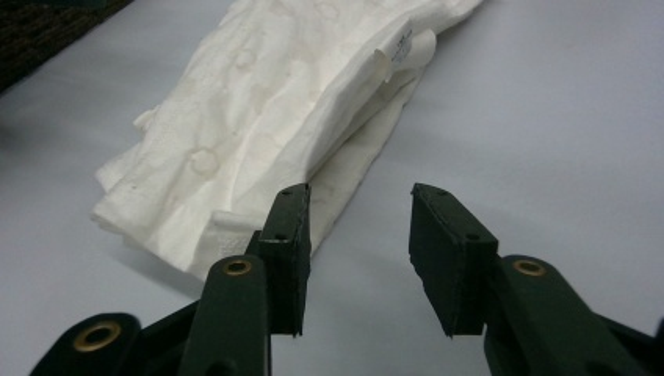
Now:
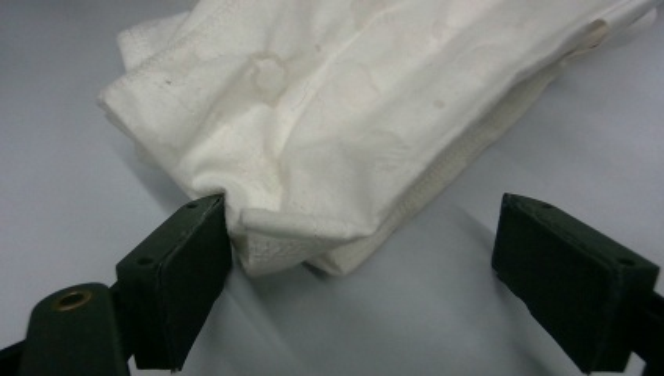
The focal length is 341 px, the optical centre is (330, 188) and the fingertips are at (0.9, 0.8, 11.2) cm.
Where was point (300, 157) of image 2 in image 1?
[239, 206]
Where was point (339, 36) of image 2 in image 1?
[247, 122]
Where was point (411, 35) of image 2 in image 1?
[295, 106]
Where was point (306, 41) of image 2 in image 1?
[224, 132]
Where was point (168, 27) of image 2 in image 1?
[129, 156]
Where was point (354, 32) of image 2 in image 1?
[257, 116]
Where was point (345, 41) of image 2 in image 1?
[253, 124]
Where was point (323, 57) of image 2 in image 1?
[241, 138]
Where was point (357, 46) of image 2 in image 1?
[262, 124]
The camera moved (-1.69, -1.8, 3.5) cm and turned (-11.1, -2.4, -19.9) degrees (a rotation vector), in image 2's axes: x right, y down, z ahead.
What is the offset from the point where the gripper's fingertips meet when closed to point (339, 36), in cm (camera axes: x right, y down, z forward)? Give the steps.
Match in image 1: (247, 122)
Lens distortion: small
With the camera's turn undone = (247, 122) rotated by (11.1, 2.4, 19.9) degrees = (297, 28)
Parallax in x = 297 − 339 = -42 px
Pixels from centre = 297 − 330 = -33 px
Depth = (focal length × move right − pixels from centre × move ahead) ÷ parallax = (341 × (-1.69) − (-33) × 3.5) ÷ (-42) = (-576.29 − (-115.5)) ÷ (-42) = -460.79 ÷ (-42) = 11.0 cm
Right of the camera = (x − centre x) × depth ÷ focal length = (339 − 330) × 11.0 ÷ 341 = 0.3 cm
Down from the camera = (y − centre y) × depth ÷ focal length = (36 − 188) × 11.0 ÷ 341 = -4.9 cm
From the fingertips = (right, down, depth) − fingertips = (0.3, -4.9, 11.0) − (0.9, 0.8, 11.2) = (-0.6, -5.7, -0.2) cm
Is that point where the fingertips would close? no
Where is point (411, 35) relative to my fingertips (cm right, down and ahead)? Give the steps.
Match in image 1: (295, 106)
Lens distortion: small
With the camera's turn undone = (295, 106) rotated by (11.1, 2.4, 19.9) degrees = (351, 28)
Parallax in x = 351 − 411 = -60 px
Pixels from centre = 351 − 330 = 21 px
Depth = (focal length × move right − pixels from centre × move ahead) ÷ parallax = (341 × (-1.69) − 21 × 3.5) ÷ (-60) = (-576.29 − 73.5) ÷ (-60) = -649.79 ÷ (-60) = 10.8 cm
Right of the camera = (x − centre x) × depth ÷ focal length = (411 − 330) × 10.8 ÷ 341 = 2.6 cm
Down from the camera = (y − centre y) × depth ÷ focal length = (35 − 188) × 10.8 ÷ 341 = -4.8 cm
From the fingertips = (right, down, depth) − fingertips = (2.6, -4.8, 10.8) − (0.9, 0.8, 11.2) = (1.7, -5.6, -0.4) cm
Is that point where the fingertips would close? no
